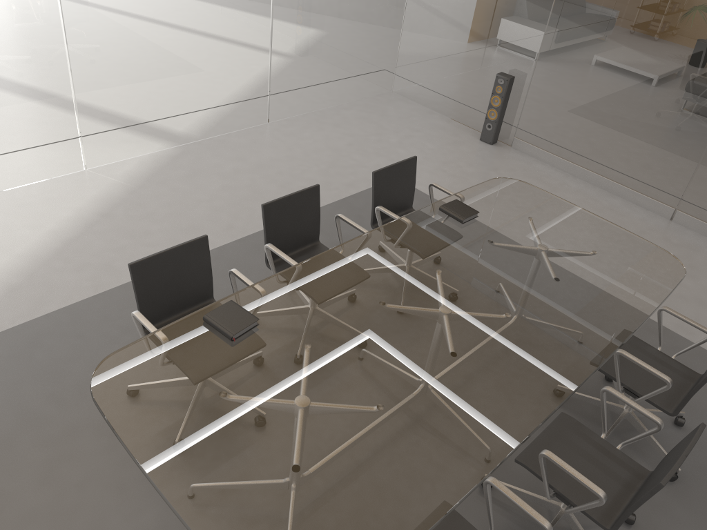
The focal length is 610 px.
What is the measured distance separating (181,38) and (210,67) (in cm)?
39

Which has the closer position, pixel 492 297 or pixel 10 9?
pixel 492 297

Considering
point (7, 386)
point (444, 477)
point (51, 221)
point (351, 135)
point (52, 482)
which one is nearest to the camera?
point (444, 477)

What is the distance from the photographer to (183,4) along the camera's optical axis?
4.88m

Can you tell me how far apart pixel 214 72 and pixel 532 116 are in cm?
309

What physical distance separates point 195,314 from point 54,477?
0.99 meters

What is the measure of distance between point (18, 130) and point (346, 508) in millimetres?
3871

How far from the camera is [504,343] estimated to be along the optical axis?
277 centimetres

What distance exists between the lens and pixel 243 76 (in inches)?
222

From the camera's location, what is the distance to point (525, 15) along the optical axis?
19.0 feet

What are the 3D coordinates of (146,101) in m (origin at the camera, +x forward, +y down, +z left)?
(5.07, -1.36, 1.71)

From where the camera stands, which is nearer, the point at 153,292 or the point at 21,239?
the point at 153,292

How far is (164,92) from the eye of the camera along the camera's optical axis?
16.9ft

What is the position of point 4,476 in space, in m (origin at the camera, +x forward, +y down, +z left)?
(2.74, 0.95, 1.56)

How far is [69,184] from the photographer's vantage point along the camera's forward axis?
4.78 metres

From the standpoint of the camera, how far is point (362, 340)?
2.67m

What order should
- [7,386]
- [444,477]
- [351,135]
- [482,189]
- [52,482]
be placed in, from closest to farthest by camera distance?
[444,477] → [52,482] → [7,386] → [482,189] → [351,135]

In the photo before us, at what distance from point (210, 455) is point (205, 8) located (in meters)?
4.09

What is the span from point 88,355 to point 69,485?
0.82 m

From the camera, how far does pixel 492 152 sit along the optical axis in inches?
244

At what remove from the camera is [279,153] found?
222 inches

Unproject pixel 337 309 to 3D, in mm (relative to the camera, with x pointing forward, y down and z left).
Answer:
(2822, 205, 72)

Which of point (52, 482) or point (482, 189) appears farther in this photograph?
point (482, 189)
